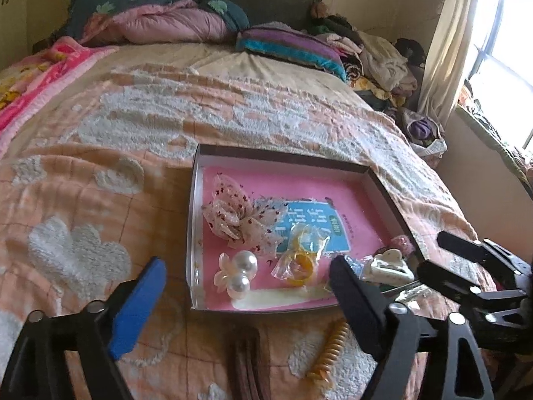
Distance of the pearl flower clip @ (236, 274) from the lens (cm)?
Its depth is about 19.8 centimetres.
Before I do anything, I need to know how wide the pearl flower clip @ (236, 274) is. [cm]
Just about 3.2 centimetres.
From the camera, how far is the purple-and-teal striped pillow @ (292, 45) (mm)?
The camera is 967 millimetres from the purple-and-teal striped pillow @ (292, 45).
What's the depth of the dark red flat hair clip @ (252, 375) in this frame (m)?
It's roughly 0.164 metres from the lens.
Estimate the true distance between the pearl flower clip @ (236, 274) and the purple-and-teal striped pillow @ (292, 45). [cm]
Around 115.3 centimetres.
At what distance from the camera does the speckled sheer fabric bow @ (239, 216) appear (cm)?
I'd estimate 25.2 centimetres.
